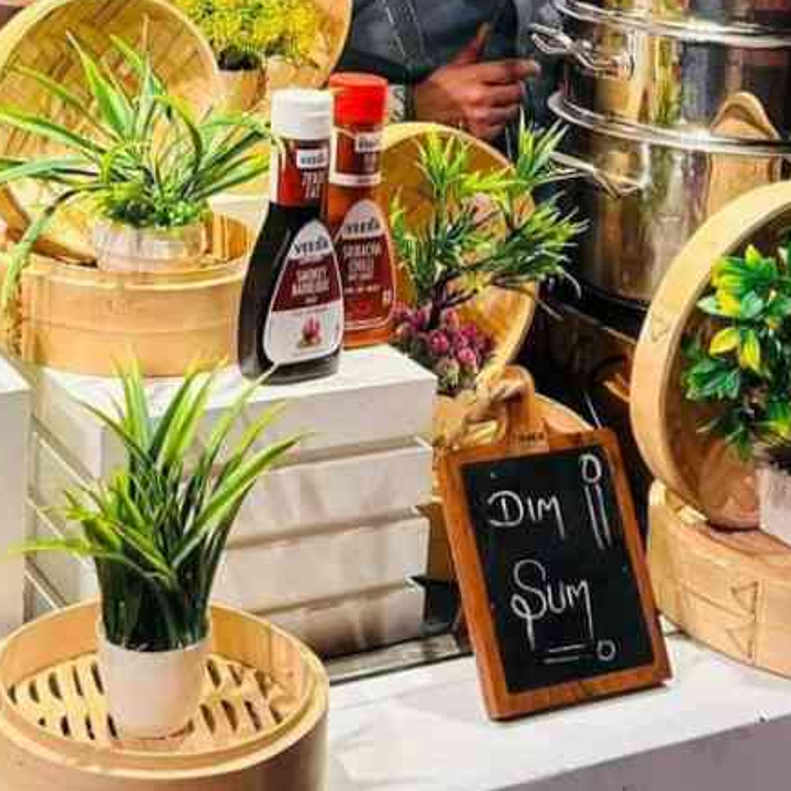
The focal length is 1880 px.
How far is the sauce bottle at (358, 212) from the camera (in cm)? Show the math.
Endpoints: (355, 73), (365, 347)
Real size ≈ 22.8 cm
Size in the image = √((365 - 355)² + (347 - 73)²) = 274 px
Depth = focal length · real size / size in the image = 1880 · 22.8 / 274 = 156.4 cm
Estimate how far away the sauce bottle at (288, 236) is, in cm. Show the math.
Endpoints: (292, 89), (290, 382)
Real size ≈ 23.2 cm
Size in the image = √((292 - 290)² + (382 - 89)²) = 293 px
Depth = focal length · real size / size in the image = 1880 · 23.2 / 293 = 148.9 cm
